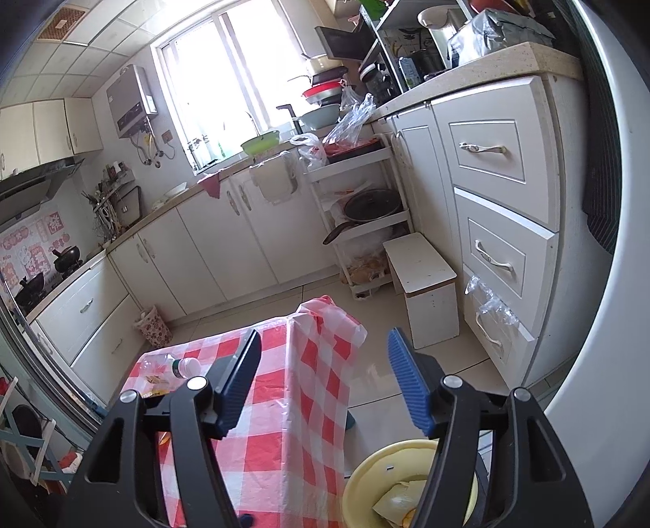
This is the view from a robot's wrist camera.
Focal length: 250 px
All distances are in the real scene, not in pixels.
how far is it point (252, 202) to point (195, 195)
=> As the crow flies, point (252, 202) to point (195, 195) is 33 centimeters.
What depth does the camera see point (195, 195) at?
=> The estimated depth of point (195, 195) from the camera is 116 centimeters.
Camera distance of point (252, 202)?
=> Along the camera's viewing axis, point (252, 202) is 119 centimeters out.
